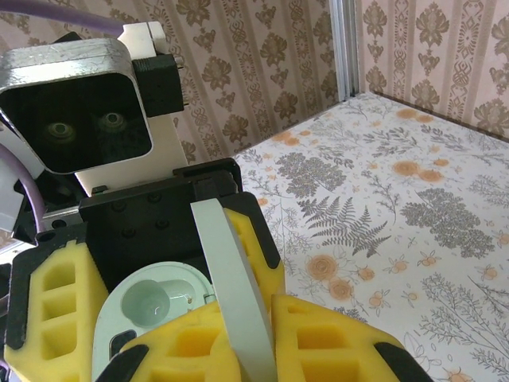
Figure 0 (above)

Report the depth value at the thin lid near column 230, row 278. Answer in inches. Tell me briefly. 2.7 in.
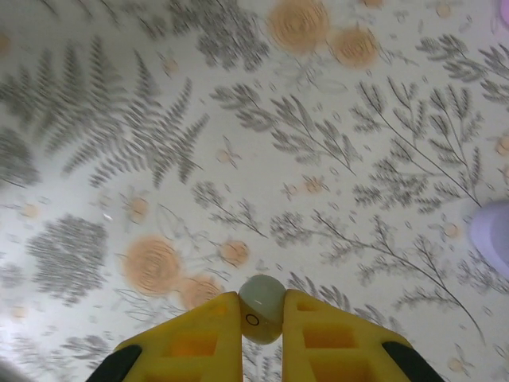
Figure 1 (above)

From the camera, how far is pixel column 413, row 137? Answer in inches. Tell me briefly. That's 8.2 in.
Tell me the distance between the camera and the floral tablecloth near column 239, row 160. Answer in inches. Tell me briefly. Close to 8.4 in.
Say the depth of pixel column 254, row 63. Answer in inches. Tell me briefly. I'd say 8.4 in.
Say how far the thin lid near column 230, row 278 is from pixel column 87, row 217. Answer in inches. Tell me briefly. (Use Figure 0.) Roughly 3.9 in in a straight line.
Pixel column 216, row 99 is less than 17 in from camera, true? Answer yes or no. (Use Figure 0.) No
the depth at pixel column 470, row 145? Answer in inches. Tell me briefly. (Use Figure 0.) Maybe 20.6 in.
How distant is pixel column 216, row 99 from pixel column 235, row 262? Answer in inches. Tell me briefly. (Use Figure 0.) That's roughly 26.5 in.
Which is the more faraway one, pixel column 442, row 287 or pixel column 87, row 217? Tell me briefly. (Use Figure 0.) Pixel column 442, row 287 lies farther out.
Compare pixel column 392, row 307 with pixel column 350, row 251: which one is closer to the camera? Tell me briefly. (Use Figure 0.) It looks like pixel column 392, row 307 is nearer.
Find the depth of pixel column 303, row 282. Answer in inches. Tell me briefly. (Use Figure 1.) The depth is 8.3 in.
